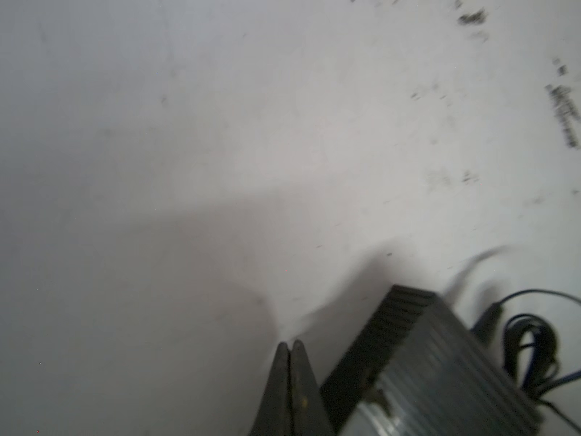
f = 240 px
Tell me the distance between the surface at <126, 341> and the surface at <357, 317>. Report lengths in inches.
3.9 in

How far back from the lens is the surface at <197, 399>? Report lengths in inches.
3.9 in

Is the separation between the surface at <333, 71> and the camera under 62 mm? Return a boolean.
false

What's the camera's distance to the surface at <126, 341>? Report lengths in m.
0.097 m

